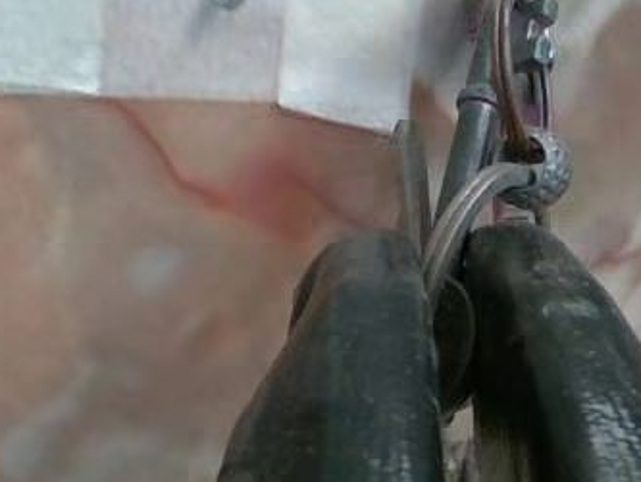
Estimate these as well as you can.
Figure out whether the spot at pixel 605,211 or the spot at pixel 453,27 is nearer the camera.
the spot at pixel 453,27
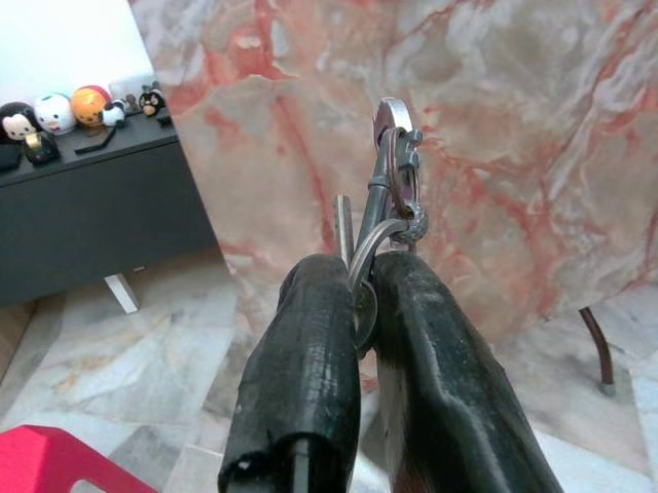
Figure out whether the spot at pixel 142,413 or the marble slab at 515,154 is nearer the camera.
the marble slab at 515,154
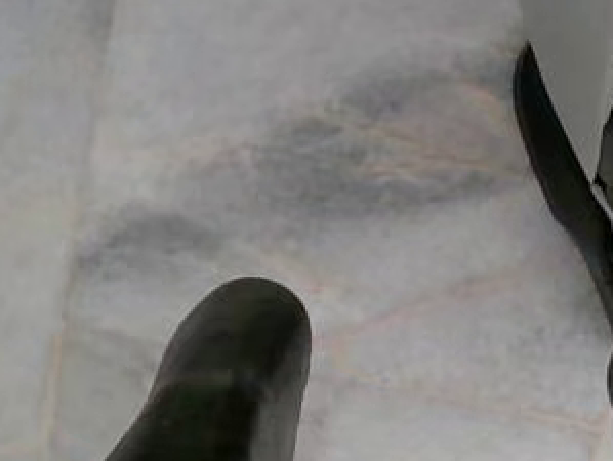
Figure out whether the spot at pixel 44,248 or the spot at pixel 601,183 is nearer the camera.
the spot at pixel 601,183
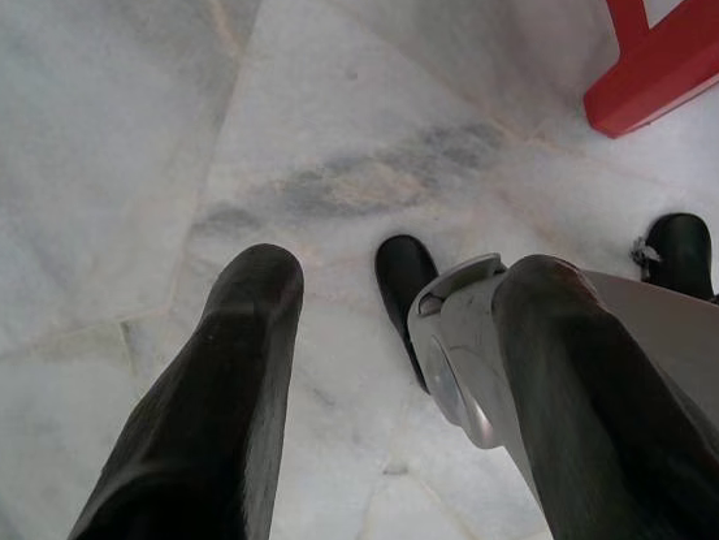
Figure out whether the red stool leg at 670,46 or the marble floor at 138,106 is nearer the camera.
the red stool leg
